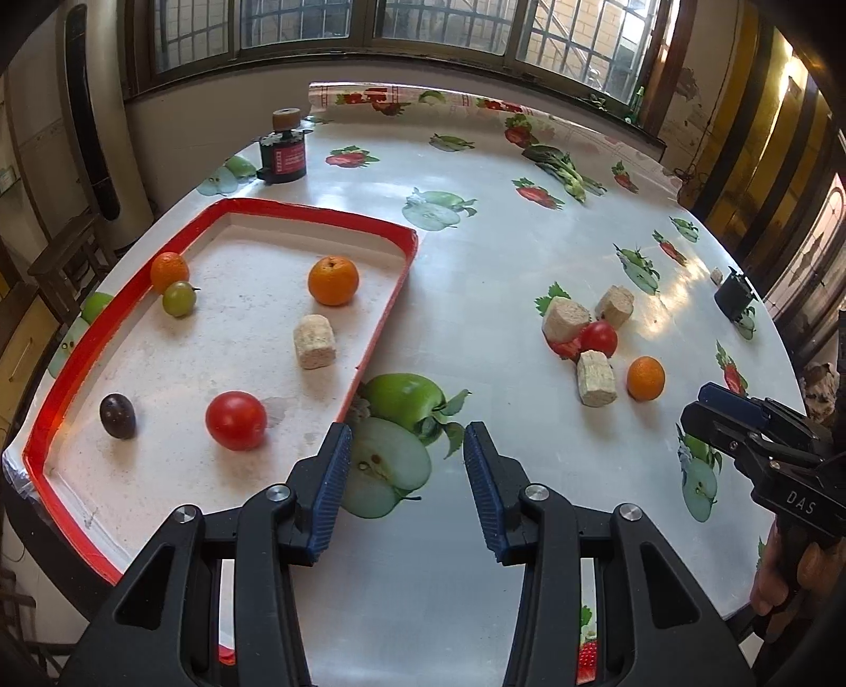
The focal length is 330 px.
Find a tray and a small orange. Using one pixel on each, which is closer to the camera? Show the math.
Tray: pixel (251, 251), depth ≈ 25.6 cm
Small orange: pixel (333, 277), depth ≈ 20.8 cm
Compare the depths: 20.8 < 25.6
Closer: small orange
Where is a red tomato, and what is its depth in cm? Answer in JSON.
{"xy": [236, 416], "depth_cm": 14.1}
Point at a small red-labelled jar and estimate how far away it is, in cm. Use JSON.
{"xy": [283, 149], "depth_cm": 31.1}
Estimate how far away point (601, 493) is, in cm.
16.7
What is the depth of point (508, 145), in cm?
52.8
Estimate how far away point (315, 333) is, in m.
0.181
